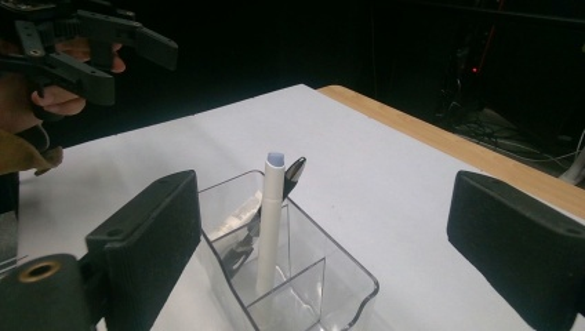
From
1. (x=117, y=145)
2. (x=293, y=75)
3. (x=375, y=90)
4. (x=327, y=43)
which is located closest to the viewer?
(x=117, y=145)

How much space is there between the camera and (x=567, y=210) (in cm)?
35.4

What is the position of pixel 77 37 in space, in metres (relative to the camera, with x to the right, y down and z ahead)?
(-0.187, -0.112, 0.259)

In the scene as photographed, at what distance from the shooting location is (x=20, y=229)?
319 millimetres

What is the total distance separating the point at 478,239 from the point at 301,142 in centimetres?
38.4

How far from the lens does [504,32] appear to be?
165.8cm

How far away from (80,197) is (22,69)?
209 mm

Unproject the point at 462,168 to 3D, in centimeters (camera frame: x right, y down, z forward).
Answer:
(23.0, 0.4, 40.0)

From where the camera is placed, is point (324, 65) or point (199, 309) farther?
point (324, 65)

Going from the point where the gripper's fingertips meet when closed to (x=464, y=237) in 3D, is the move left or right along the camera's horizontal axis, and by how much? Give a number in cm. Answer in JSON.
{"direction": "right", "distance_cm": 4.2}

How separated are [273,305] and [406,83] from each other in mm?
1608

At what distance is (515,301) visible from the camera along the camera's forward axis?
0.072m

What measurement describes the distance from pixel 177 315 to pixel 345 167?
26.2 centimetres

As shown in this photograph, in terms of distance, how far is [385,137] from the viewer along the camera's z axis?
1.544ft

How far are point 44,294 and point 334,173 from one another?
36.3cm

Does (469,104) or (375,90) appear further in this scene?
(469,104)

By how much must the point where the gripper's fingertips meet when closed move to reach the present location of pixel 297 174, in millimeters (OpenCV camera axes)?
(-6, -3, 80)

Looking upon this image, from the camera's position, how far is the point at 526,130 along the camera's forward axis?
1650mm

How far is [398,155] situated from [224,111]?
1.034 ft

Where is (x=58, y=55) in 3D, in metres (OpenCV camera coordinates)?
(-0.156, -0.074, 0.198)

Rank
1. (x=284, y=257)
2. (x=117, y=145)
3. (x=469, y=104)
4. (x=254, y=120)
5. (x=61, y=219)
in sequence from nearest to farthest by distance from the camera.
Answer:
(x=284, y=257)
(x=61, y=219)
(x=117, y=145)
(x=254, y=120)
(x=469, y=104)

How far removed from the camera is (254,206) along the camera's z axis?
0.247 metres

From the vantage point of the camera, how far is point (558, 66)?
144.3cm

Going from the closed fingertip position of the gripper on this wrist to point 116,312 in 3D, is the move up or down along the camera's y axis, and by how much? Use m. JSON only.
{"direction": "down", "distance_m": 0.021}

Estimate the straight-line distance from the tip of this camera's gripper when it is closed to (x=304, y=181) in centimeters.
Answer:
27.1

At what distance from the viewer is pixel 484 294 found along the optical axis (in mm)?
254

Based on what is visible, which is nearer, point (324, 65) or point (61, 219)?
point (61, 219)
